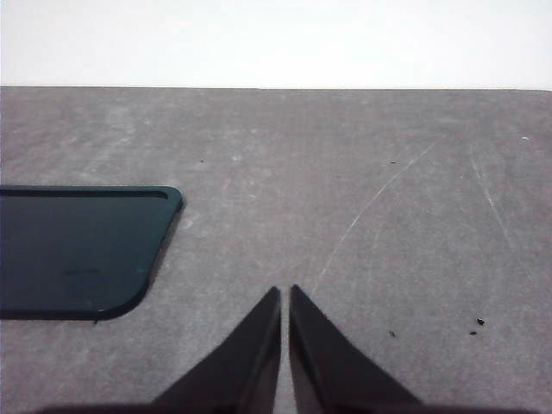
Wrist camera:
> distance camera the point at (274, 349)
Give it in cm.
Roughly 10.0 centimetres.
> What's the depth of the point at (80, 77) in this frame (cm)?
Approximately 68.3 centimetres.
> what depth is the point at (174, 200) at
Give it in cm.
Maybe 37.2 centimetres.
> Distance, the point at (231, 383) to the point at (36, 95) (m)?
I get 0.737 metres.
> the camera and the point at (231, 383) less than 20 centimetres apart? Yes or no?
Yes.
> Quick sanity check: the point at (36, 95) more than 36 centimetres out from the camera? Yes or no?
Yes.
